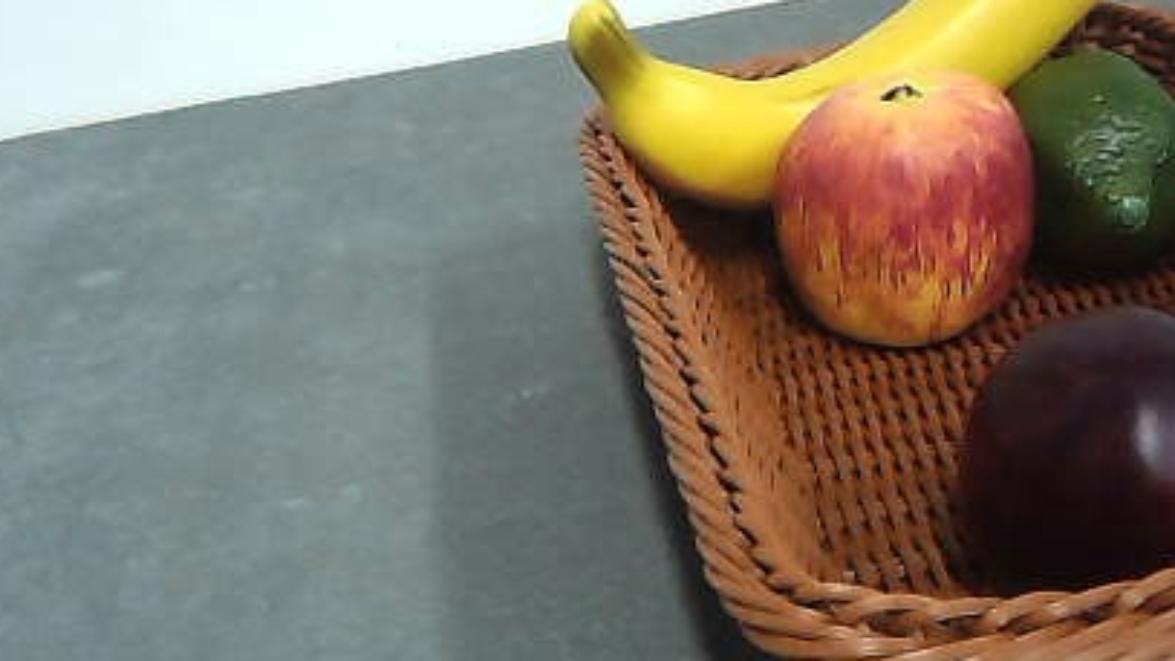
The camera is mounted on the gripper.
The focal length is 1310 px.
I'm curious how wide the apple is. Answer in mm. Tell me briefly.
Around 68 mm, I'd say.
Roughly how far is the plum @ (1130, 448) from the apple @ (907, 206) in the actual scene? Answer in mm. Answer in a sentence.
They're about 115 mm apart.
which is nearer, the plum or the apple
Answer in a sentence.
The nearer one is the plum.
